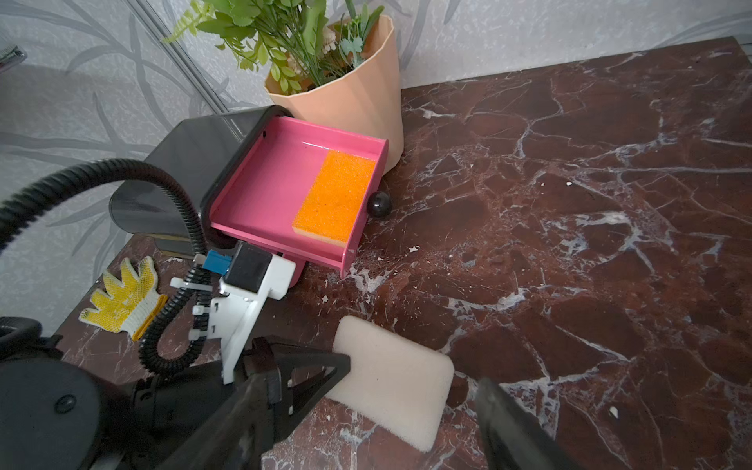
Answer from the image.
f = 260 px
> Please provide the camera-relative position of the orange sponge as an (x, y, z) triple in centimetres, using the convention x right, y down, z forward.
-4.5, -2.4, 29.8
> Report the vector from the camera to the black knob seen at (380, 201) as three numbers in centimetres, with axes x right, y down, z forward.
1.4, -3.7, 29.4
